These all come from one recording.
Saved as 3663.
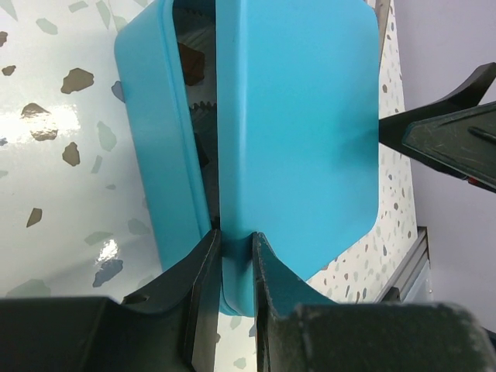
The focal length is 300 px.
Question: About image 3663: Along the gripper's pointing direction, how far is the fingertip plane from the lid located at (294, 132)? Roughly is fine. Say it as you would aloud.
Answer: five centimetres

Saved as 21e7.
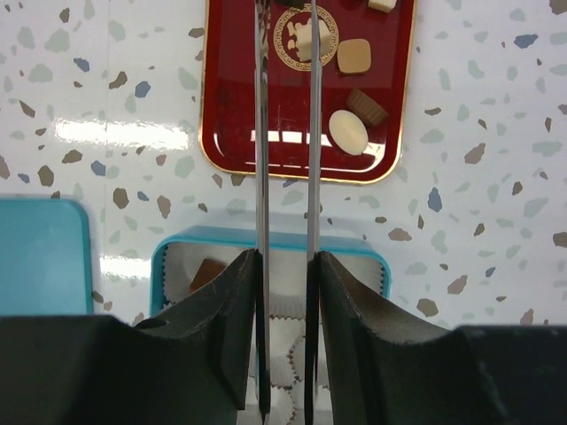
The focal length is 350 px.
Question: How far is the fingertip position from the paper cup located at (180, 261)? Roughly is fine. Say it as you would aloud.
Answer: nineteen centimetres

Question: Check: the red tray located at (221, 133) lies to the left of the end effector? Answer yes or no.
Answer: yes

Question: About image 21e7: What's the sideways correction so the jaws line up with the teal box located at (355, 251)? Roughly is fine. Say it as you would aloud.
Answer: right: five centimetres

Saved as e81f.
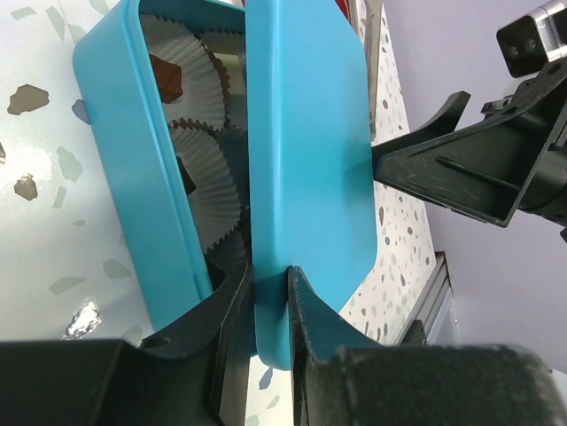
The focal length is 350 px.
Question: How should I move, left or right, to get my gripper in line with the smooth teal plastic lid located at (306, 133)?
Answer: right

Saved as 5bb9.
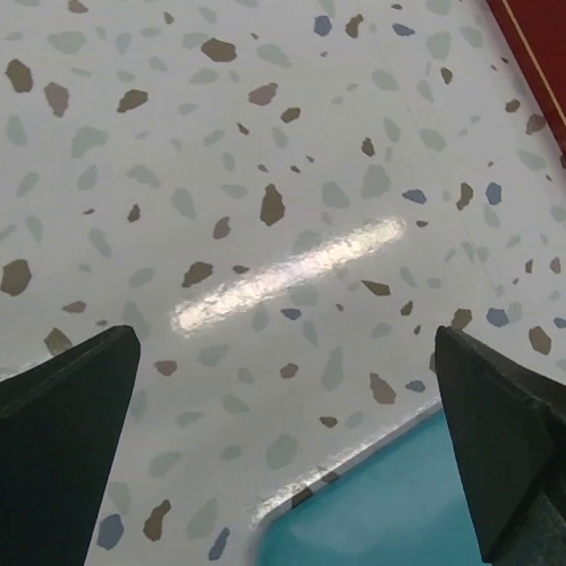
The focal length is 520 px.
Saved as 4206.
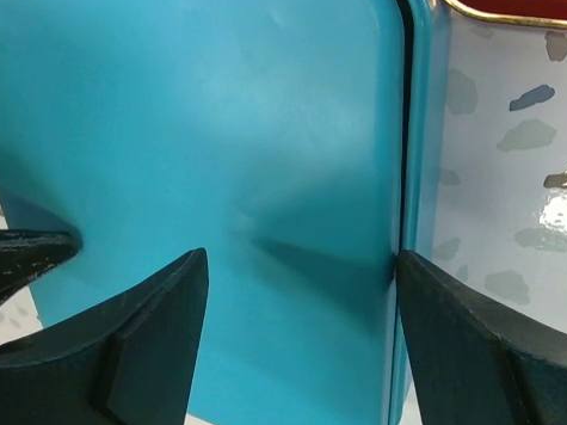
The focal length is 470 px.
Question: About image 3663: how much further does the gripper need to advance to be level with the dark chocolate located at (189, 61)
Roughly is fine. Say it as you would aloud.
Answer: twelve centimetres

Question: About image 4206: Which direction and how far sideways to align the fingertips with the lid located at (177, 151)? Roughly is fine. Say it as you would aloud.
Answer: left: four centimetres

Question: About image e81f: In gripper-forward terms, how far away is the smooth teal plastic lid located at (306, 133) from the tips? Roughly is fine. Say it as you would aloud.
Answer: five centimetres

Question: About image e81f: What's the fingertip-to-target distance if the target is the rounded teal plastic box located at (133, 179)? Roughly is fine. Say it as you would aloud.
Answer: eight centimetres

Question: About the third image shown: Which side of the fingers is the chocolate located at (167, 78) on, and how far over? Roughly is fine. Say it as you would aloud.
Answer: left: six centimetres

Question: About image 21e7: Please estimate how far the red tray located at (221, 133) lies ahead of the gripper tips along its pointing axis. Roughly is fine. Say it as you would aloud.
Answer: seventeen centimetres

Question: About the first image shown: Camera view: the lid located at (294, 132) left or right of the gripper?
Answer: right

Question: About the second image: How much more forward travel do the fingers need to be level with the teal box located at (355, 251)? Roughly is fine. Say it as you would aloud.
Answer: seven centimetres

